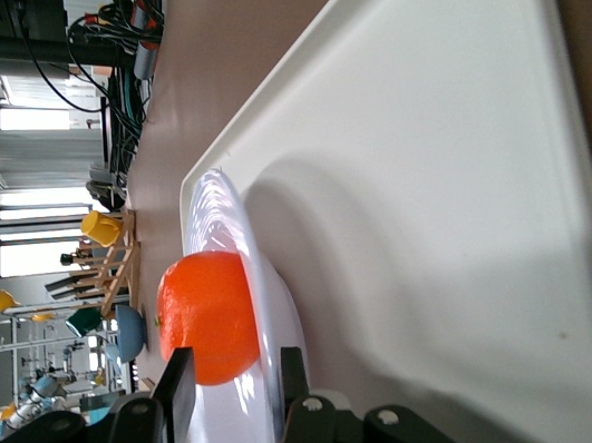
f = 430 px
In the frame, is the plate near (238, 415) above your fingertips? no
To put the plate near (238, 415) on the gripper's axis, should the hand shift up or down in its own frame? down
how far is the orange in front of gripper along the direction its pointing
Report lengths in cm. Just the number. 4.5
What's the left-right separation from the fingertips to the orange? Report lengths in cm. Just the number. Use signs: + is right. -1.7
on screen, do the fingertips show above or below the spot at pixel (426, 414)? above
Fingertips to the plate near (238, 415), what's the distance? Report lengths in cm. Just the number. 12.0
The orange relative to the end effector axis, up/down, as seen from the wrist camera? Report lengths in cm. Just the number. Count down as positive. -0.5
